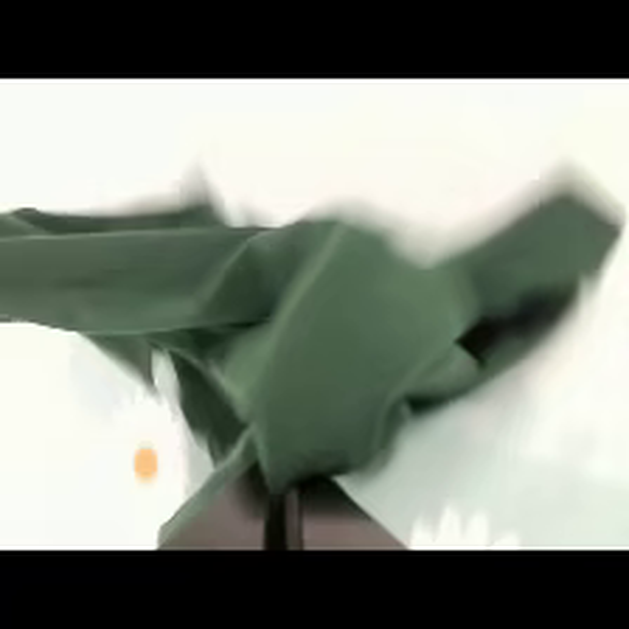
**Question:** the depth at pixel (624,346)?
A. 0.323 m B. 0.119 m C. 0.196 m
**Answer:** A

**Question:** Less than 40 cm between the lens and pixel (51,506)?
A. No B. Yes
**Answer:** A

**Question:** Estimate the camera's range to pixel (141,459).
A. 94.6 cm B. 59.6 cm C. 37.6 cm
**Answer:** B

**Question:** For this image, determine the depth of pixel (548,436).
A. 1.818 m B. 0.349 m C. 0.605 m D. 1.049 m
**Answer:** B

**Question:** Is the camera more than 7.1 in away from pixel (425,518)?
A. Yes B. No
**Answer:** A

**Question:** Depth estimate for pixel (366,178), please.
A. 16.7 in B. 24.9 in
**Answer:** A

